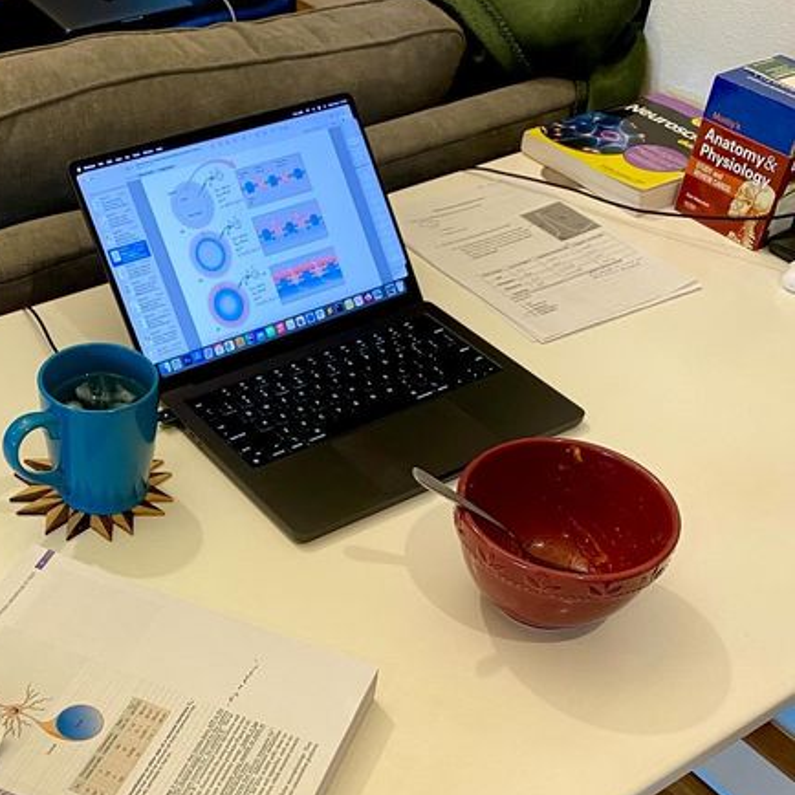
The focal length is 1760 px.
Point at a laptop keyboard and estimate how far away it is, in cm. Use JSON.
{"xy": [339, 387], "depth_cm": 133.4}
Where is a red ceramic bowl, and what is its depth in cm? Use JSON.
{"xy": [566, 528], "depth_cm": 125.2}
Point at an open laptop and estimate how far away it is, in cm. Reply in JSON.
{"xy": [299, 315], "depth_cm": 136.2}
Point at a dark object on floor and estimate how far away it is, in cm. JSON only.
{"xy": [37, 26], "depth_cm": 287.1}
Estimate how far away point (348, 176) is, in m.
1.376
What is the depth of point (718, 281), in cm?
152.1
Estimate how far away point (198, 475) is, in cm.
129.1
